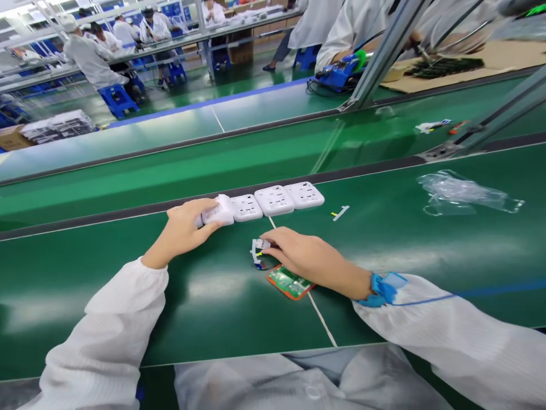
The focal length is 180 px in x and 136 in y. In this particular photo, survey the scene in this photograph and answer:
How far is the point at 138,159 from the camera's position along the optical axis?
1.611 feet

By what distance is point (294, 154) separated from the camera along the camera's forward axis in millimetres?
826

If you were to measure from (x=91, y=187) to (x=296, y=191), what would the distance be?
0.67m

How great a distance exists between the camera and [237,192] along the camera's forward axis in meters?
0.43

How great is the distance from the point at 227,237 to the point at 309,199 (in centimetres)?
20.3

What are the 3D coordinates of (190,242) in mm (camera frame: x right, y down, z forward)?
(-123, 78, 251)

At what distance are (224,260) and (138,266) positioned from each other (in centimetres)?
18.6

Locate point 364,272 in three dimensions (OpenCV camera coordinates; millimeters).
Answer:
(117, 123, 306)

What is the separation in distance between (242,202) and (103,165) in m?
0.52

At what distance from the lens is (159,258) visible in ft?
0.73

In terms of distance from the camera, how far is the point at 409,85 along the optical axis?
31.94 inches

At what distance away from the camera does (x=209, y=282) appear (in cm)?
35.4

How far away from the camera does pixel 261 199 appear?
1.324 ft

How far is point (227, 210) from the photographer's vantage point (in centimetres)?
31.4

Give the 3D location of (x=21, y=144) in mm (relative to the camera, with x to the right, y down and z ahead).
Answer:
(-3143, -1058, 1365)

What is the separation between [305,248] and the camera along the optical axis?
0.28 meters
